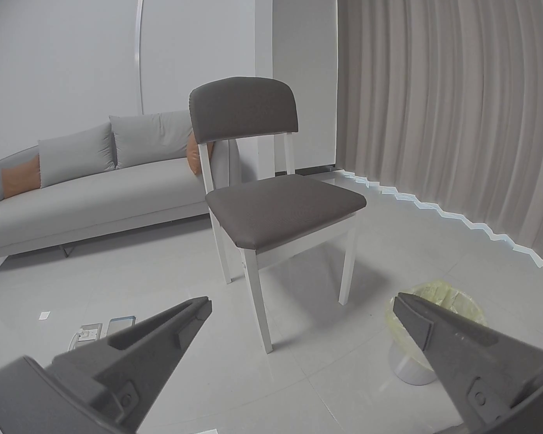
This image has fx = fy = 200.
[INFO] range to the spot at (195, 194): 3.7 ft.
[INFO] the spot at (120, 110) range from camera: 4.5 ft.
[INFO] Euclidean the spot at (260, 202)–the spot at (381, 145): 5.6 ft.
